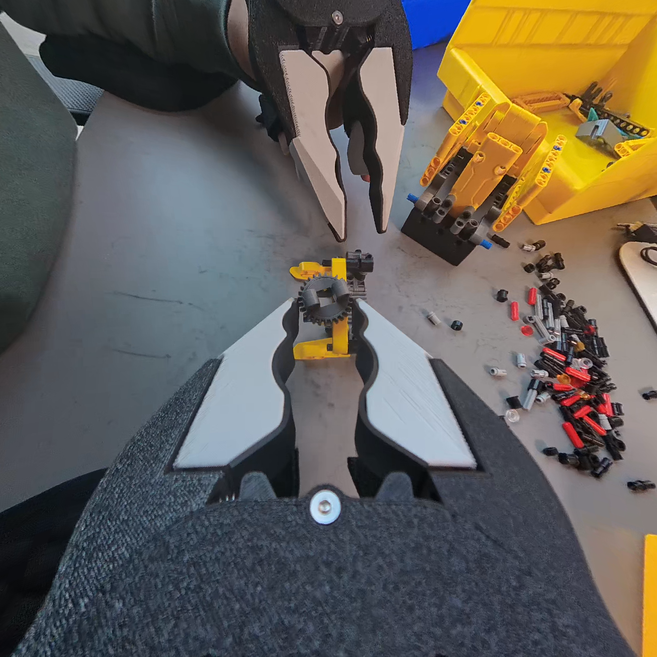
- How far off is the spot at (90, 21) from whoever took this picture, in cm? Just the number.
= 21.4
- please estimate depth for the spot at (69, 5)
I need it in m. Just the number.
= 0.203
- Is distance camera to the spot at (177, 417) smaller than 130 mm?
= yes
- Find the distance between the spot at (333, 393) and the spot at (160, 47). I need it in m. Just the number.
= 0.306
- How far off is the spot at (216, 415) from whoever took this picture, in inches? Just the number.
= 2.9
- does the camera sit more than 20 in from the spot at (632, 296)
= no
